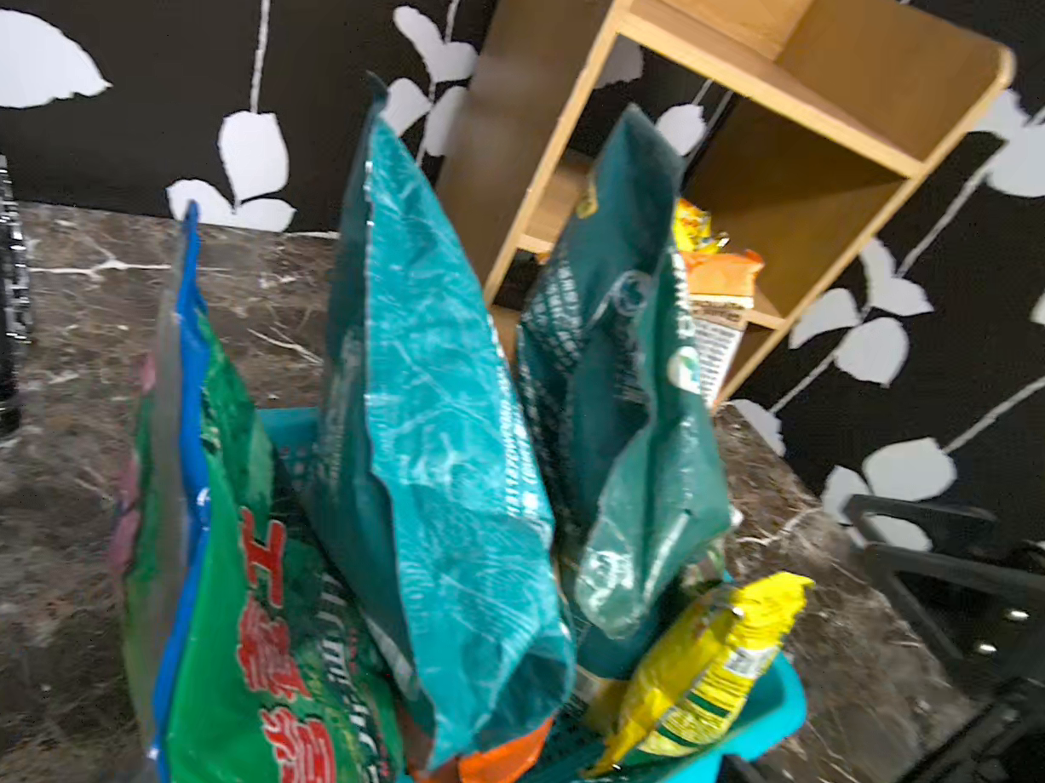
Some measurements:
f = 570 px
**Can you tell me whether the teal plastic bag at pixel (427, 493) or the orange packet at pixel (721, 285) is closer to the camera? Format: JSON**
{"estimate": "teal plastic bag"}

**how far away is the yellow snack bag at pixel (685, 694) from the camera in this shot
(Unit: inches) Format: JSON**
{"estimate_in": 11.3}

